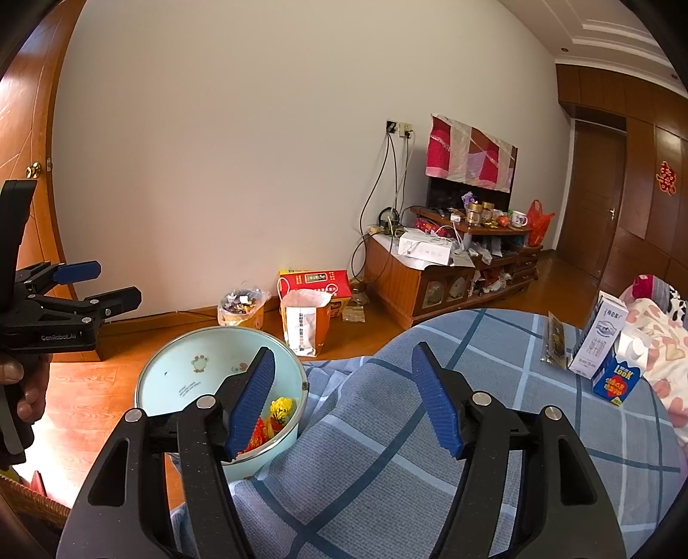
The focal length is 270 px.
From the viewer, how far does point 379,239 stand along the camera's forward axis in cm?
144.3

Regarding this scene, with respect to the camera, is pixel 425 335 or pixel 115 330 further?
pixel 115 330

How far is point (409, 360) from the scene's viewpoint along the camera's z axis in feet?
1.05

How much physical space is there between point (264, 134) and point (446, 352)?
1.21m

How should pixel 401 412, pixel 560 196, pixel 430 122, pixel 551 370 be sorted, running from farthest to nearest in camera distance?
pixel 560 196, pixel 430 122, pixel 551 370, pixel 401 412

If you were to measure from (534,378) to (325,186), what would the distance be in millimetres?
1278

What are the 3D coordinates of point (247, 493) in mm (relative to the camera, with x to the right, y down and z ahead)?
(-87, 199, 179)

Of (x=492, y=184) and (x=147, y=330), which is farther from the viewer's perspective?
(x=492, y=184)

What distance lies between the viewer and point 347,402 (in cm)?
25.4

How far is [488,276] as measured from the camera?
5.091 feet

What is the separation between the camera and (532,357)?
32.1 cm

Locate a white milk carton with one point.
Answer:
(595, 339)

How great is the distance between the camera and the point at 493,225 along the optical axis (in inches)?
54.44

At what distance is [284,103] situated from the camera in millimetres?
1054

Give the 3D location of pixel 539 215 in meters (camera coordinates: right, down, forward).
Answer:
(1.563, -0.523, 1.609)

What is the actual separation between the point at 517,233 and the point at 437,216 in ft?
1.94

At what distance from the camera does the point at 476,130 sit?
4.319 ft

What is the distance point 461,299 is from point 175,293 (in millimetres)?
1607

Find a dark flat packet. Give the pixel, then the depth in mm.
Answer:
(554,339), 331 mm
